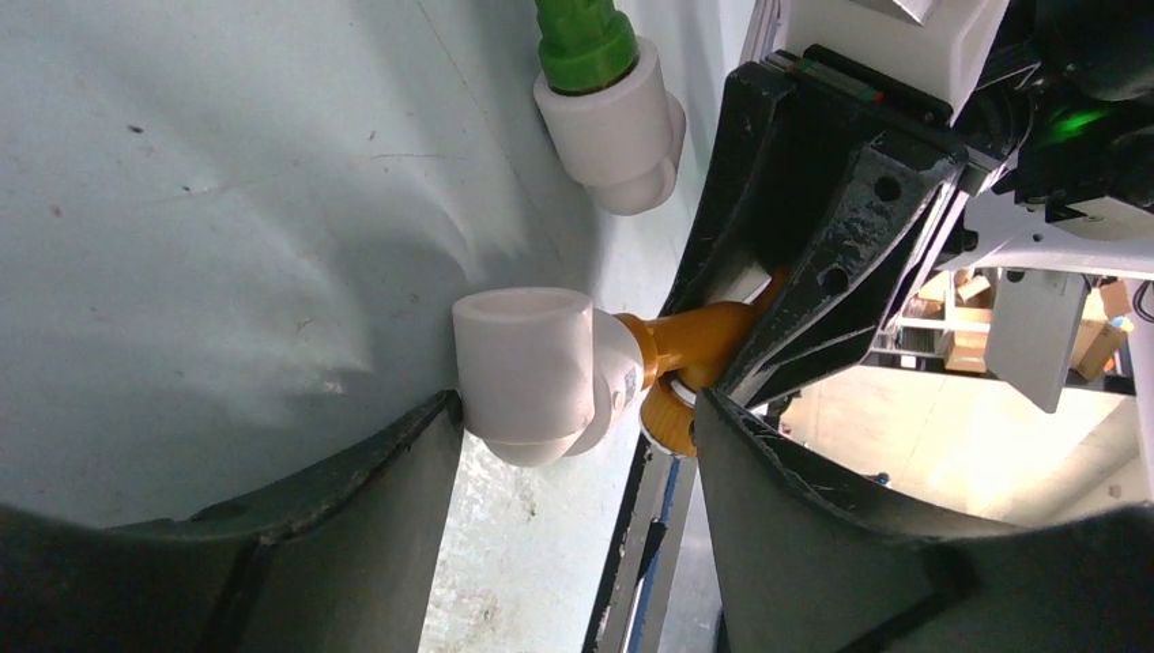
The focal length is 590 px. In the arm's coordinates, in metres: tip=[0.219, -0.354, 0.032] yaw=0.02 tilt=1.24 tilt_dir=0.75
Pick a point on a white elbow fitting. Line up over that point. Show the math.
White elbow fitting: pixel (550, 384)
Going straight down, the gripper lands at: (571, 397)
Offset right in the picture ≈ -0.016 m
Offset up in the picture ≈ 0.008 m
Picture right, in the arm's axes = (cos(yaw), sin(yaw)) = (cos(0.02), sin(0.02)) = (1.000, 0.020)
Picture up, in the arm's axes = (-sin(yaw), cos(yaw)) = (-0.020, 1.000)
Move = offset right · picture right + offset up · picture up = -0.016 · (1.000, 0.020) + 0.008 · (-0.020, 1.000) = (-0.016, 0.008) m
Target = tip + move = (0.219, -0.354) + (-0.016, 0.008) = (0.203, -0.346) m
Length of the move = √((-0.016)² + 0.008²) = 0.018 m
Lined up before moving (within 0.02 m)? 0.018 < 0.02, so yes
